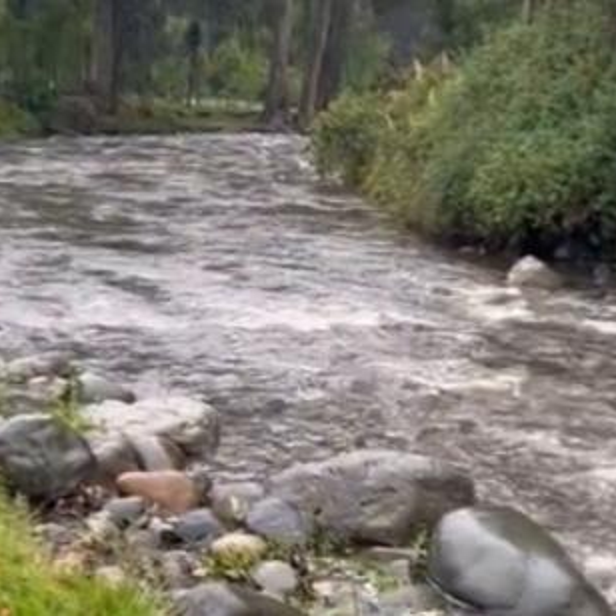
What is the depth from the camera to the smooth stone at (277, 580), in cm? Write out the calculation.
Edges: (250, 576), (298, 576)
Physical size parallel to the image plane ~ 28.5 cm
Size in pixels = 298 - 250 = 48 px
Focal length ~ 1610 px
Depth = focal length * physical size / size in pixels = 1610 * 28.5 / 48 = 955.9 cm
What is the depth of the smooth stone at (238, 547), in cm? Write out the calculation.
Edges: (209, 552), (267, 546)
Physical size parallel to the image plane ~ 36.0 cm
Size in pixels = sqrt((267 - 209)**2 + (552 - 546)**2) = 58 px
Depth = focal length * physical size / size in pixels = 1610 * 36.0 / 58 = 999.3 cm
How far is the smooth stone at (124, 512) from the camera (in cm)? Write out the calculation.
Edges: (111, 521), (141, 498)
Physical size parallel to the image plane ~ 25.7 cm
Size in pixels = sqrt((141 - 111)**2 + (521 - 498)**2) = 38 px
Depth = focal length * physical size / size in pixels = 1610 * 25.7 / 38 = 1088.9 cm
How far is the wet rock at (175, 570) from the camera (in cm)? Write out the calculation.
Edges: (177, 549), (177, 590)
Physical size parallel to the image plane ~ 24.8 cm
Size in pixels = 590 - 549 = 41 px
Depth = focal length * physical size / size in pixels = 1610 * 24.8 / 41 = 973.9 cm
